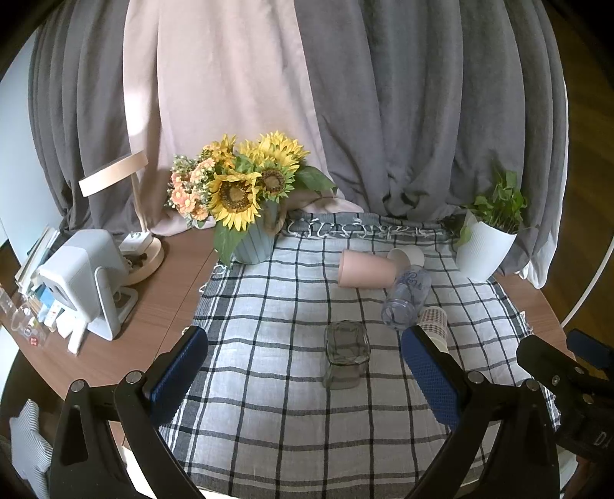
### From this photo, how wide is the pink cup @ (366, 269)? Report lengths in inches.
around 2.6 in

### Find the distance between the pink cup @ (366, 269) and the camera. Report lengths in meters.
around 0.428 m

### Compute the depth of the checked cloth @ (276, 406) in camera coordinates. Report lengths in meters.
around 0.281 m

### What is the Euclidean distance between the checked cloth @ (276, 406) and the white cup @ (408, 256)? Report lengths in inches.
around 14.3 in

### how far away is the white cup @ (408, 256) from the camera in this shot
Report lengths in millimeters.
around 441 mm

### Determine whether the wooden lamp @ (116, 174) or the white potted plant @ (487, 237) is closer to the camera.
the wooden lamp

